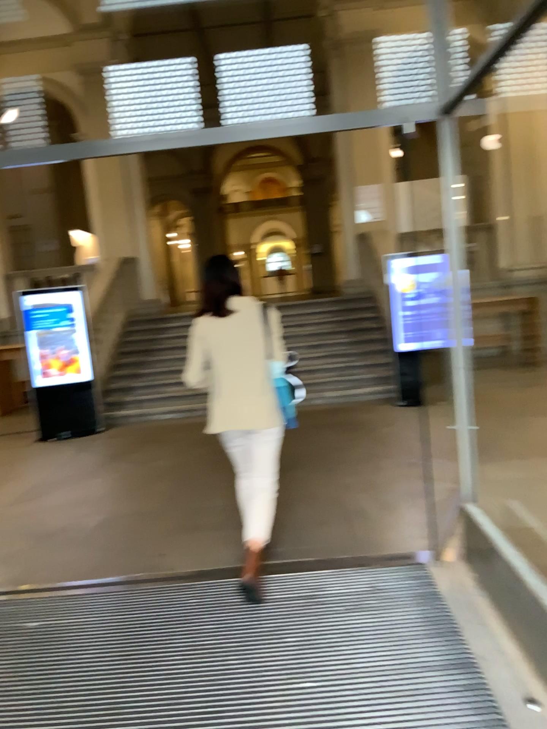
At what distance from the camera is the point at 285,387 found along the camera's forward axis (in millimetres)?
3166

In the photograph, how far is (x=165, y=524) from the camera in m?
4.15

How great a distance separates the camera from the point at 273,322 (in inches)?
125

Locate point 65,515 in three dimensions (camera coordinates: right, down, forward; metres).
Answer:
(-1.53, 1.12, 4.47)

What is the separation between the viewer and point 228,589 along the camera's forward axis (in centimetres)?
316

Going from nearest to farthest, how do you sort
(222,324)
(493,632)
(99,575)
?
1. (493,632)
2. (222,324)
3. (99,575)

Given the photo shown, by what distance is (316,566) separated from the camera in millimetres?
3314

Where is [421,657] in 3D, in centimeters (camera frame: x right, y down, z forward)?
(59, 118, 244)

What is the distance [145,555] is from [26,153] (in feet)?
7.76

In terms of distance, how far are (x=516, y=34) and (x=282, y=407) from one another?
1.90 m

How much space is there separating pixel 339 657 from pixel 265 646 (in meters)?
0.33

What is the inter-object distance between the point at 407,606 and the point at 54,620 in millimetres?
1725

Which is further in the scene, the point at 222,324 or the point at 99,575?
the point at 99,575

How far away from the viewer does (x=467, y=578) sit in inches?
117

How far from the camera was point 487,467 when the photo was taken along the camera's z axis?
4.45 m

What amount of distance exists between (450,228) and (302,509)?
2.10 m

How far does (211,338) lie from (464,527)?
5.26ft

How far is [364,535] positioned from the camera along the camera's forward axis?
3646 mm

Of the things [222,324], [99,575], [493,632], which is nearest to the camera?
[493,632]

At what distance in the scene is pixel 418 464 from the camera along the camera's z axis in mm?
4902

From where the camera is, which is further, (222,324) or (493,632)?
(222,324)

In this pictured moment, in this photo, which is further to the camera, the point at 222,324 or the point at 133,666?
the point at 222,324

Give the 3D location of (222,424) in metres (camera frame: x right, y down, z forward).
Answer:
(-0.27, 0.32, 3.12)
